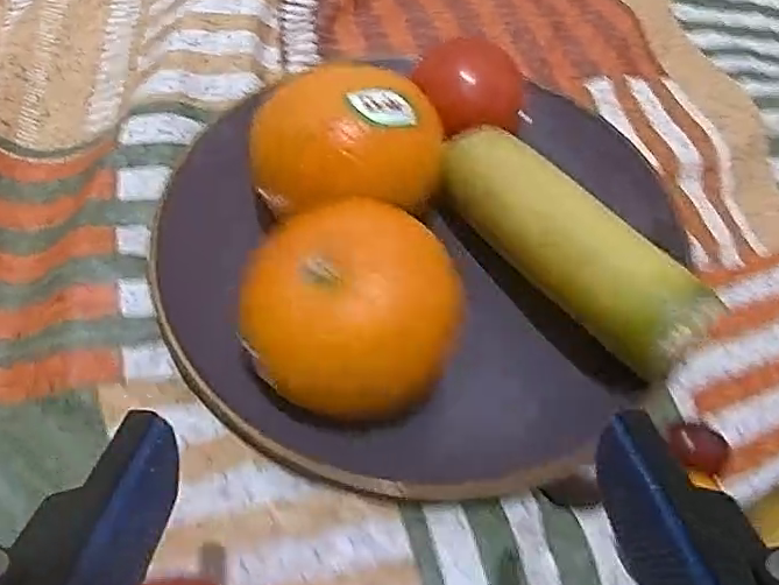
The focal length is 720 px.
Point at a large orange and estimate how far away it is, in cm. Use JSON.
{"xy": [353, 301], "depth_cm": 19.0}
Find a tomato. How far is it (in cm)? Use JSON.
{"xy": [469, 80], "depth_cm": 26.1}
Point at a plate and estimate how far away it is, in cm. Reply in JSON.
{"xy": [528, 390], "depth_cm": 22.1}
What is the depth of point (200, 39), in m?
0.297
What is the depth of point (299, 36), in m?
0.321
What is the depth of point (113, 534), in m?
0.083
